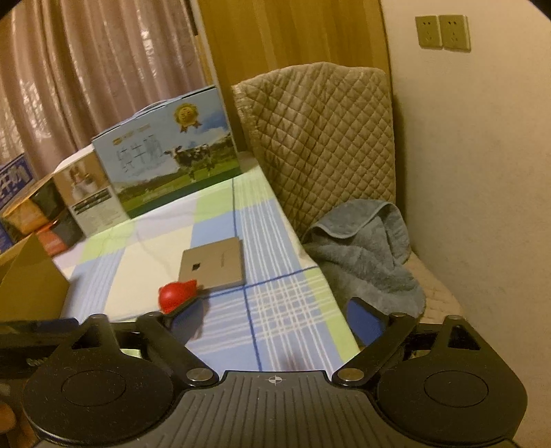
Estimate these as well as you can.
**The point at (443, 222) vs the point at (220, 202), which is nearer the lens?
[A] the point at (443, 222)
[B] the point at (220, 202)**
[B]

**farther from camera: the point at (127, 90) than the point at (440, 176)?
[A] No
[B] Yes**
[B]

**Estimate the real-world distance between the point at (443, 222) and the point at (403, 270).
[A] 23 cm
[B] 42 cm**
[A]

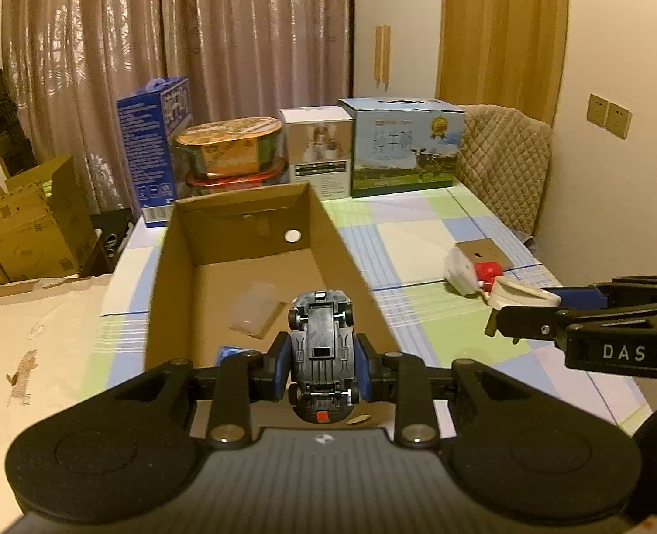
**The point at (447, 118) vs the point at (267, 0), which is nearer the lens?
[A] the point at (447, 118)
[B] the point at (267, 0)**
[A]

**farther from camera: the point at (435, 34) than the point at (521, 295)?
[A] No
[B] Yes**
[B]

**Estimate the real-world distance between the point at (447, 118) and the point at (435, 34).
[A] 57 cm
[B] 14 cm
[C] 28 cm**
[C]

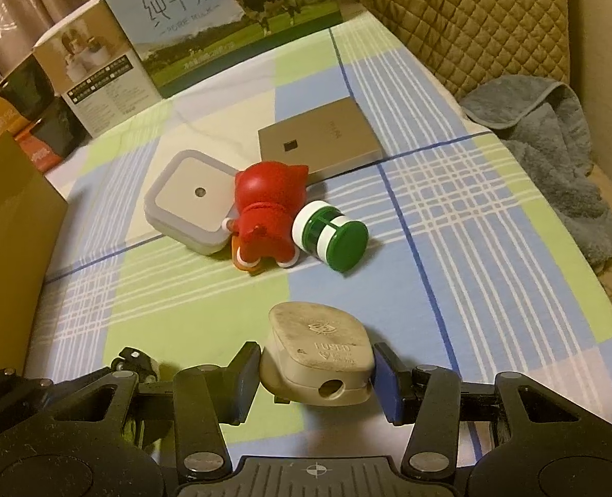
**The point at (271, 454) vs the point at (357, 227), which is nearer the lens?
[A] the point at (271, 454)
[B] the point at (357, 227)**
[A]

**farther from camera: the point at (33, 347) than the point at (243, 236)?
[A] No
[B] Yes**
[B]

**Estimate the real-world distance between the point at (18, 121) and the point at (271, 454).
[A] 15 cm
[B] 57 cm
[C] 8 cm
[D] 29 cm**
[B]

